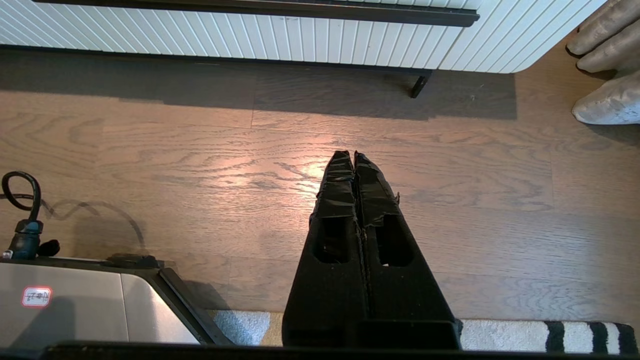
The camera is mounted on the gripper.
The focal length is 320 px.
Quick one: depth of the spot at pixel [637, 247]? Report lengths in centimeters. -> approx. 61.5 cm
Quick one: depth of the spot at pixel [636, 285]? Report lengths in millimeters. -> approx. 601 mm
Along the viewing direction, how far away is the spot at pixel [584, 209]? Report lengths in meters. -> approx. 0.626 m
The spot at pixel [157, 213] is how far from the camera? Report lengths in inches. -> approx. 24.9 in
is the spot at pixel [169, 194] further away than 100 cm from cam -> no
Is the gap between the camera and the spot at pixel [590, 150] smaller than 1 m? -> yes
